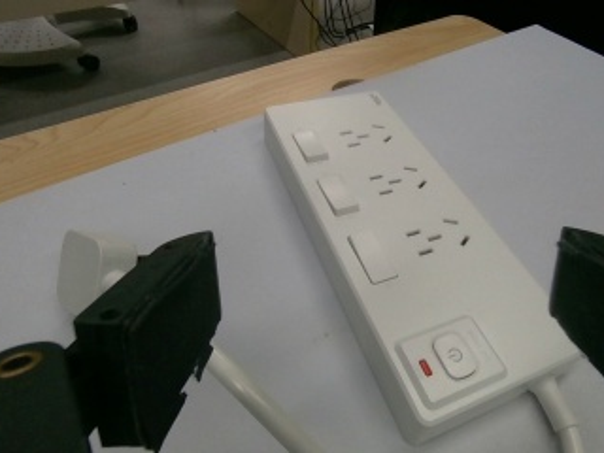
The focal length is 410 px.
Straight-line distance, the round power button seen at 452,355 to the white plug seen at 91,270: 0.152m.
In the comparison between the round power button seen at 452,355 and the surface at 140,301, the closer to the camera is the surface at 140,301.
From the strip seen at 404,250 to the surface at 100,161 it is 0.230m.
As the crow flies, the surface at 2,104 to the surface at 406,178 is 1.624m.
Of the surface at 108,274 and the surface at 2,104, nearest the camera position is the surface at 108,274.
Looking at the surface at 435,67 and the strip seen at 404,250, what sits nearer the lens is the strip seen at 404,250.
The white plug seen at 91,270 is at a depth of 0.179m.
Taking depth into account, the surface at 51,202 and the surface at 435,67 are 0.325m apart.
